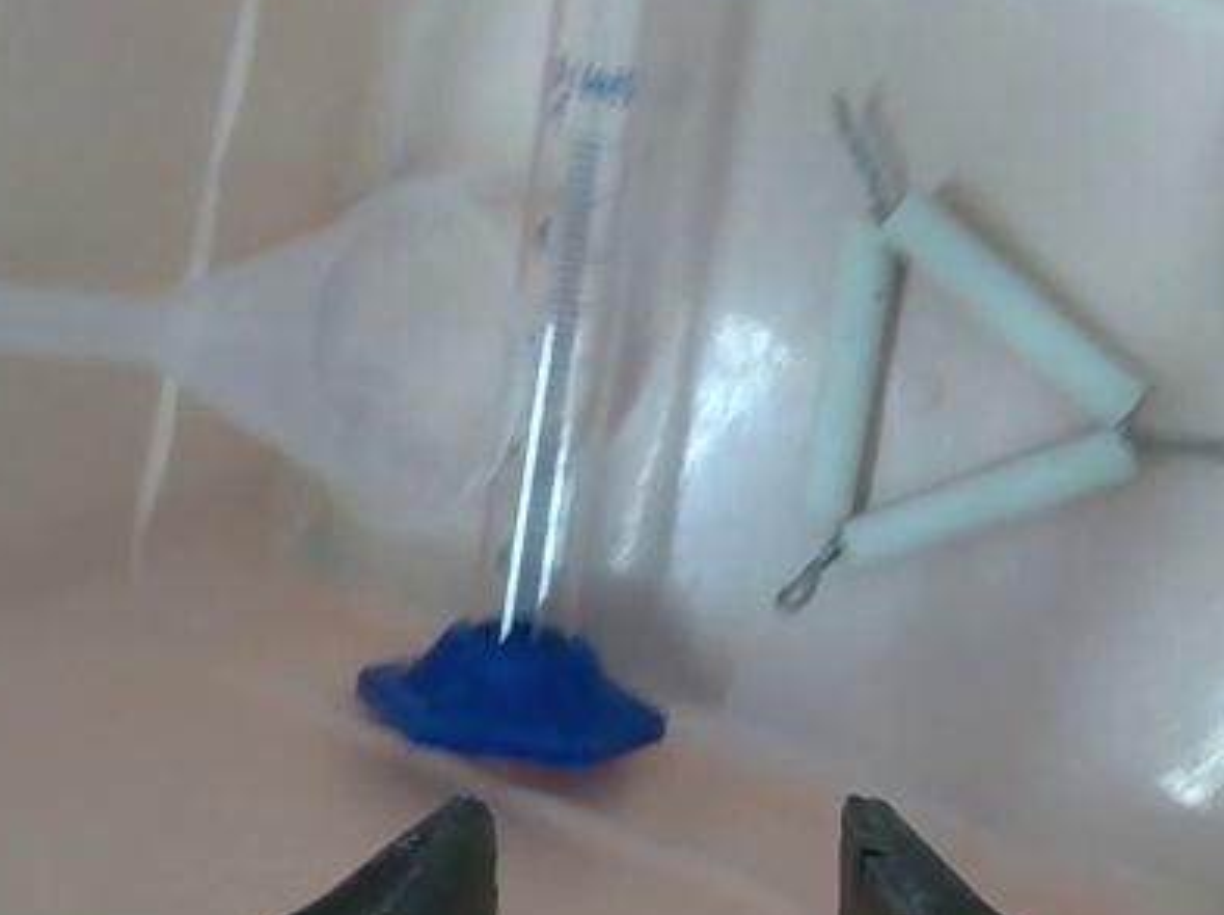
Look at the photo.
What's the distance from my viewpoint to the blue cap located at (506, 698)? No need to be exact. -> Depth: 25cm.
